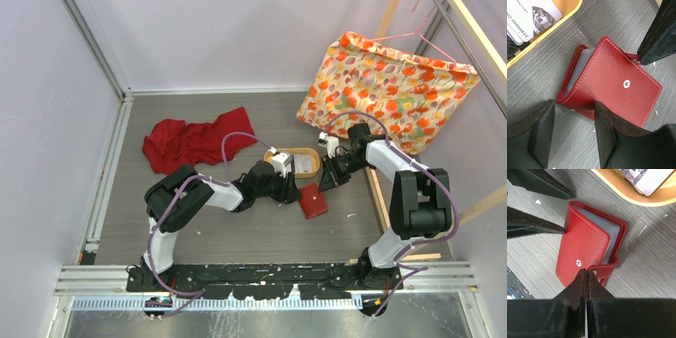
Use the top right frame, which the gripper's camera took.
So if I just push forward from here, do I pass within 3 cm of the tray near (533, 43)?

nope

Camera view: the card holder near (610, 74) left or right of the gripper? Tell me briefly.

With the gripper as reference, the card holder near (610, 74) sits to the right.

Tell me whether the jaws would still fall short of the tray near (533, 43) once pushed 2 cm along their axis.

nope

